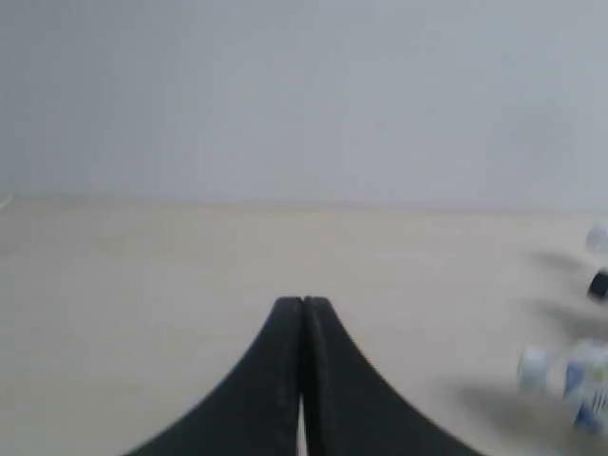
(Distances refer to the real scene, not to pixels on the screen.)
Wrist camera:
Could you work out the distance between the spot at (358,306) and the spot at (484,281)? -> about 16.4 cm
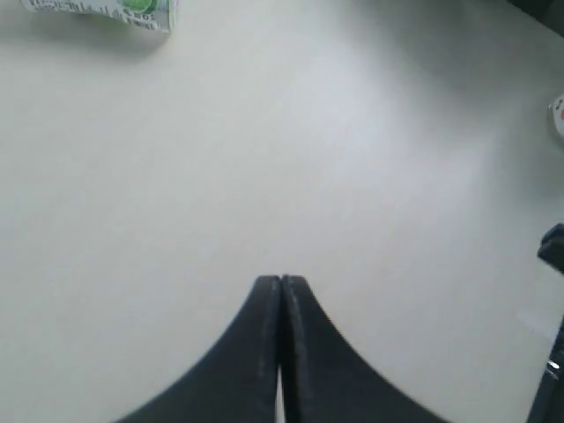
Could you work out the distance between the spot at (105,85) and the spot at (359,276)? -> about 30.0 cm
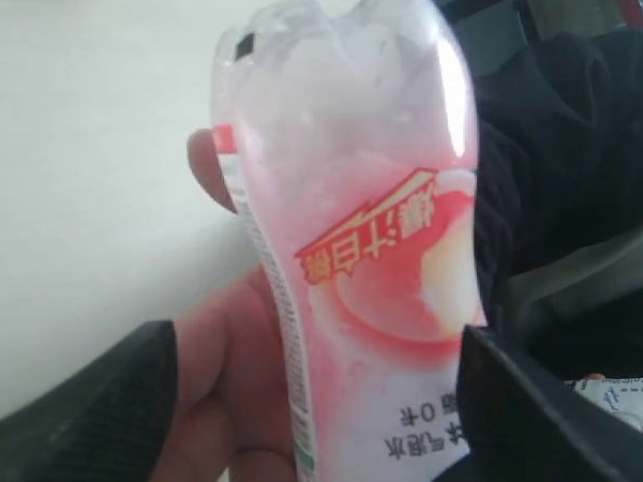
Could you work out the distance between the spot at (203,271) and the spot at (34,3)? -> about 16.9 cm
